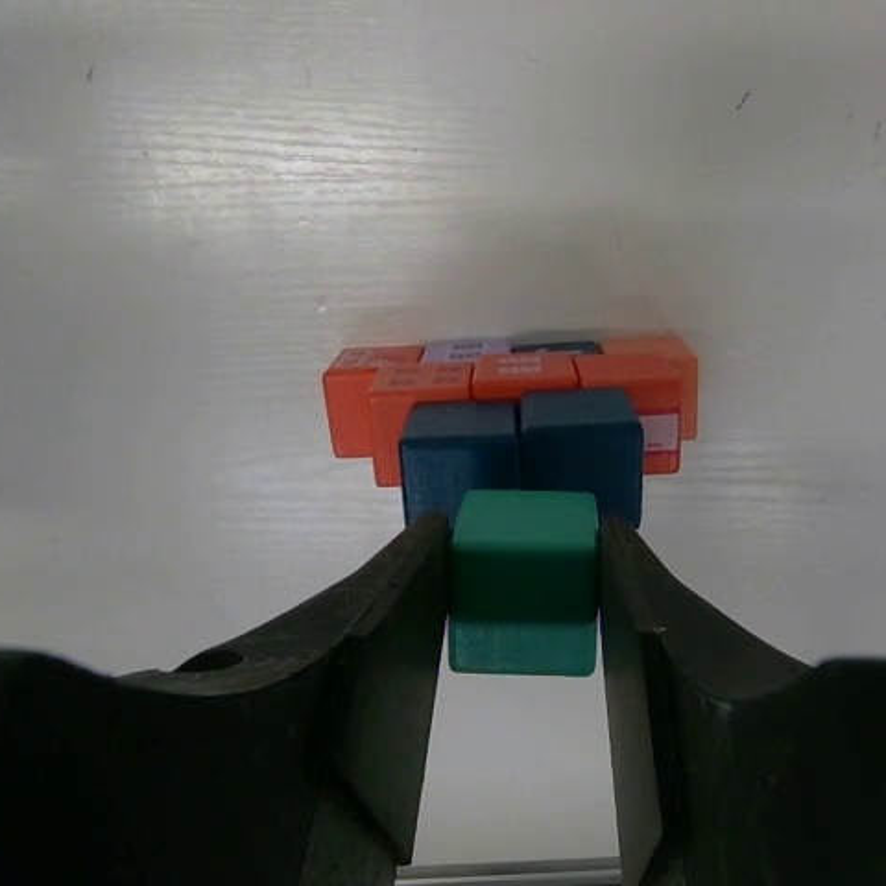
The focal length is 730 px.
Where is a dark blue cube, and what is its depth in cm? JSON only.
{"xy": [582, 434], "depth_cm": 17.7}
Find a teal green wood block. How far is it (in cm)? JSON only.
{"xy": [525, 545], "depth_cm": 13.7}
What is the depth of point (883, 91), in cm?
23.3
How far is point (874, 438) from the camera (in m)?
0.279
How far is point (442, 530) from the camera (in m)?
0.133
